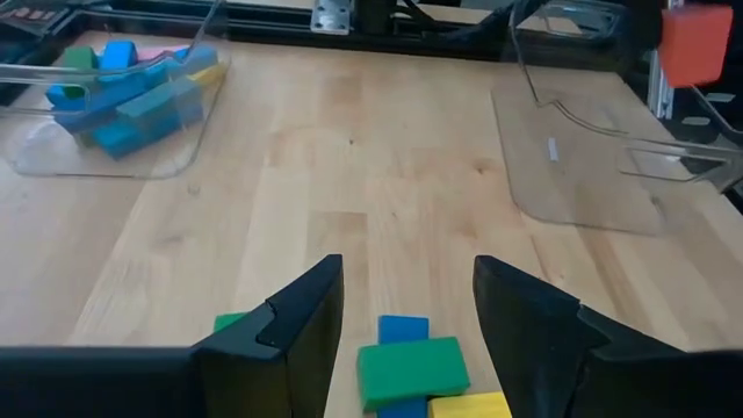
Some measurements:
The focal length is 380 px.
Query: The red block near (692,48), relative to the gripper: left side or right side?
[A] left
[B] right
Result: B
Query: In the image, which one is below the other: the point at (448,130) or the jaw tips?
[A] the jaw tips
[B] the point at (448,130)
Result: A
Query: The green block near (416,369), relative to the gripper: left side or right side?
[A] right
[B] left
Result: A
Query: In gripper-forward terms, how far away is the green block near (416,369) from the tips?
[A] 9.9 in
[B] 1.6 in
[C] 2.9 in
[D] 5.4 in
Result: C
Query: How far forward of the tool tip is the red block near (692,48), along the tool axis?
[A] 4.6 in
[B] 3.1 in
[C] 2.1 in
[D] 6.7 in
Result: D
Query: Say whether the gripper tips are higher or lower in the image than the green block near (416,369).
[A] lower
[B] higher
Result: B
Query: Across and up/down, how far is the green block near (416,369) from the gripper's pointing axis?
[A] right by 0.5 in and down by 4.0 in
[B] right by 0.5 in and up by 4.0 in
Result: A
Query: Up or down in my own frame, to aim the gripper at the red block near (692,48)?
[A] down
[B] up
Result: B
